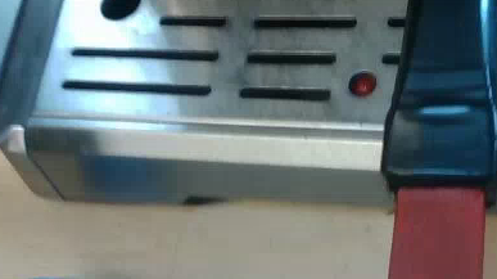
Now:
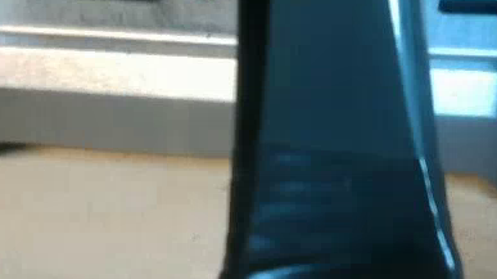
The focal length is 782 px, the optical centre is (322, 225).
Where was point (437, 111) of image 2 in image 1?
out of view
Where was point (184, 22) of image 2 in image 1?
[344, 115]
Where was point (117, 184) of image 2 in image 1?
[289, 226]
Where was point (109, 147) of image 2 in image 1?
[288, 200]
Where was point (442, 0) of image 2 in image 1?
out of view
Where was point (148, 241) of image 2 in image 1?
[312, 268]
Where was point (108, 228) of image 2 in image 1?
[283, 259]
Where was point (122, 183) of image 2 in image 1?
[293, 225]
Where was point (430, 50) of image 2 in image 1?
out of view
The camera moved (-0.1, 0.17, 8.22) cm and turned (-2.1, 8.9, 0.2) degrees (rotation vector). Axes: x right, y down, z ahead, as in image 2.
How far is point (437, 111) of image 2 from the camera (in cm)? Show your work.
Match in image 1: out of view, so can't triangulate
Estimated depth ≈ 19.8 cm
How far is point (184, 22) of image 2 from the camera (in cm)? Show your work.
Match in image 1: (344, 115)
Lens distortion: small
Corrected for the turn = (344, 115) rotated by (2.1, -8.9, -0.2) degrees = (221, 85)
Disparity in y = 85 − 22 = 63 px
Pixels from centre = 85 − 225 = -140 px
Depth = (focal length × move down − pixels from centre × move ahead) ÷ disparity = (782 × 0.17 − (-140) × 8.22) ÷ 63 = (132.94 − (-1150.8)) ÷ 63 = 1283.74 ÷ 63 = 20.4 cm
